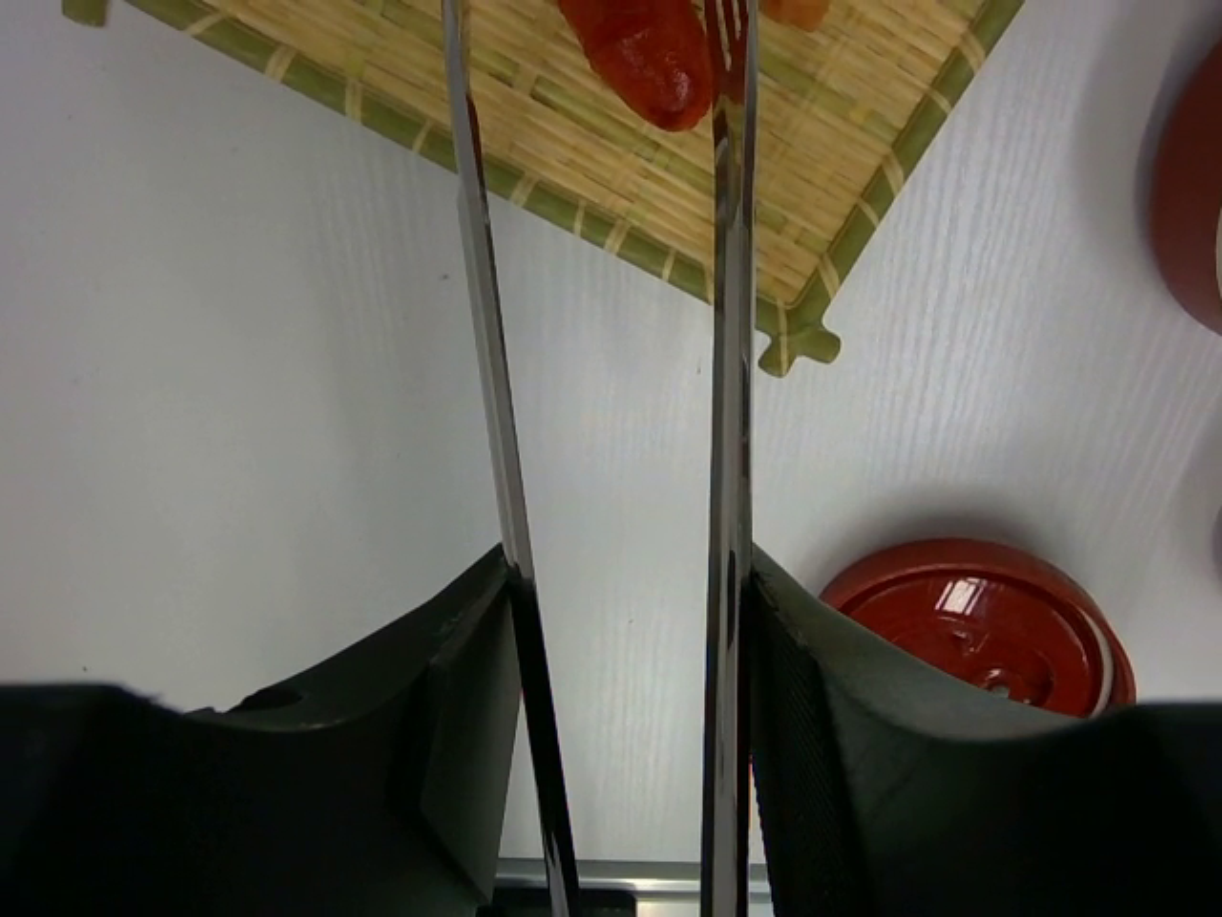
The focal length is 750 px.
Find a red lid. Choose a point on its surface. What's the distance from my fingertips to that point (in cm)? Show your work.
Where the fingertips would meet: at (625, 555), depth ≈ 14.9 cm
Red lid: at (978, 610), depth ≈ 27.0 cm
Ahead = object depth - fingertip depth = 27.0 - 14.9 = 12.1 cm
Right of the fingertips ≈ 12.9 cm
Down from the fingertips ≈ 3.6 cm
Distance = √(ahead² + right² + down²) = √(12.1² + 12.9² + 3.6²) = 18.0 cm
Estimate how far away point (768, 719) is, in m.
0.11
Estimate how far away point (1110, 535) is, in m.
0.28
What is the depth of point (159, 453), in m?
0.27
